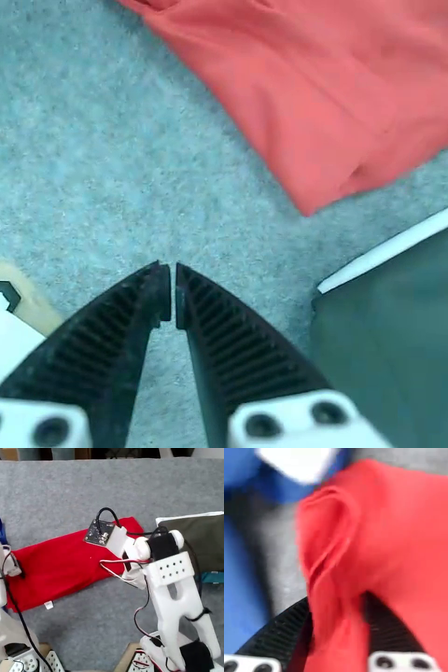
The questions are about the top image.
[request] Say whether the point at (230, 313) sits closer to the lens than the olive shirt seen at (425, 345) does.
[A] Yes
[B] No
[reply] A
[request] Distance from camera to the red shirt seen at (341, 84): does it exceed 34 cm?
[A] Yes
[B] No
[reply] B
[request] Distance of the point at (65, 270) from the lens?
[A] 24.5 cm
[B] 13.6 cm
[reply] A
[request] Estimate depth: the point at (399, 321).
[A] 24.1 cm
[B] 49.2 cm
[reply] A
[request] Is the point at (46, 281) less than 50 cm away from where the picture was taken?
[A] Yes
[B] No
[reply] A
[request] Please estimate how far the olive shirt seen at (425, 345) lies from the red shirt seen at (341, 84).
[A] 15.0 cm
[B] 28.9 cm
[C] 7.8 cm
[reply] A
